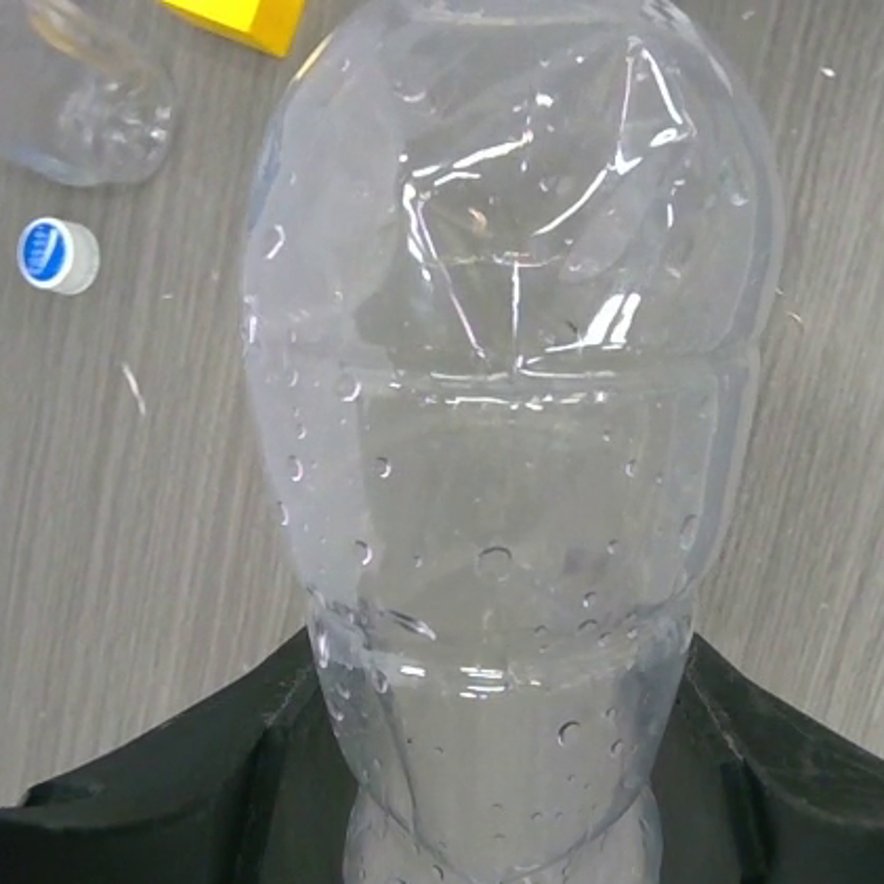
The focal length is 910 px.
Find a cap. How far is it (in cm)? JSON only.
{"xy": [59, 250], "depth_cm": 37.6}
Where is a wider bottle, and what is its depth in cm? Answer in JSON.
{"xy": [11, 74], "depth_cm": 29.4}
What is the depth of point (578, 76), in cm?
10.2
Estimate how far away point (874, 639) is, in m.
0.293
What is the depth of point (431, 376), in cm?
10.1
